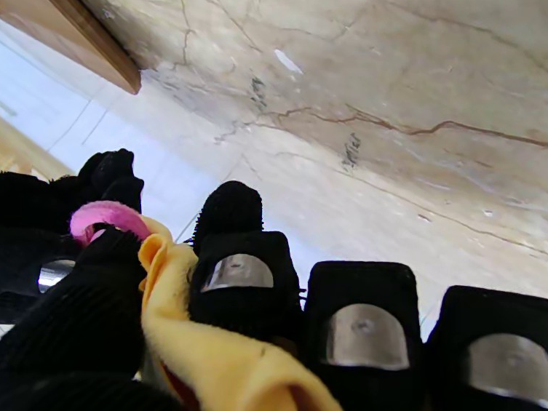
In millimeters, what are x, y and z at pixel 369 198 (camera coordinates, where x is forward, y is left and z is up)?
(225, -54, 3)

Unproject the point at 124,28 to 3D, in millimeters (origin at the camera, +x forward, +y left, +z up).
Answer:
(248, 90, 106)

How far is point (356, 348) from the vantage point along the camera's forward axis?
6.5cm

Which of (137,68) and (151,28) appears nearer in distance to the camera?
(151,28)

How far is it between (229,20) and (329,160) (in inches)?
3.47

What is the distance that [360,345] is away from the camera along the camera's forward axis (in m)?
0.07

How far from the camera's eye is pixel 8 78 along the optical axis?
81.2 centimetres

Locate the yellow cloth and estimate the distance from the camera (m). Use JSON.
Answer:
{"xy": [226, 388], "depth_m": 0.059}

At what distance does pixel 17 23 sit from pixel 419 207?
45.3 centimetres

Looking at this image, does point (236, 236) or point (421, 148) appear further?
point (421, 148)

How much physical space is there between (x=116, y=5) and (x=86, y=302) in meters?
0.20

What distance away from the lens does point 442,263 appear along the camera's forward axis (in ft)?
0.79

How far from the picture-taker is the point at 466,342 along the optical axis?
0.07m

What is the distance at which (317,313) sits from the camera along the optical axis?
7.3cm

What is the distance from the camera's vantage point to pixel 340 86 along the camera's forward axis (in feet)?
0.46

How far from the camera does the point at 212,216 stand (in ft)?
0.34

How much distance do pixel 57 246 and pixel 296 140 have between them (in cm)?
13.0

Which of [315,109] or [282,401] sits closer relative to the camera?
[282,401]
